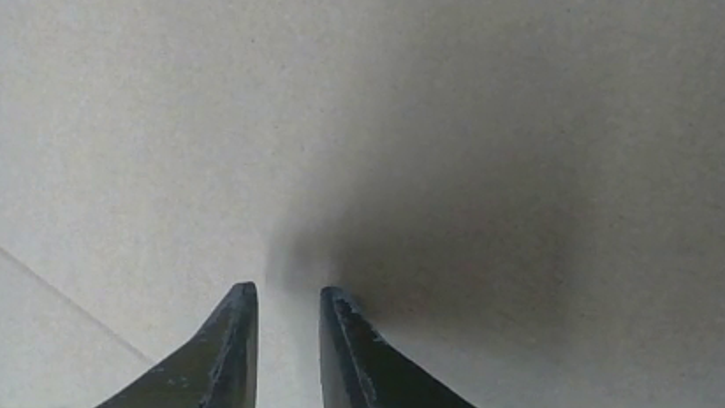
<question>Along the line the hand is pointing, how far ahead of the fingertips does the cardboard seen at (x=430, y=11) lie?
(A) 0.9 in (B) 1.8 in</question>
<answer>A</answer>
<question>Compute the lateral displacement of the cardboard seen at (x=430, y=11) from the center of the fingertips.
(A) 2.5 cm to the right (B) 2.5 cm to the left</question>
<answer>A</answer>
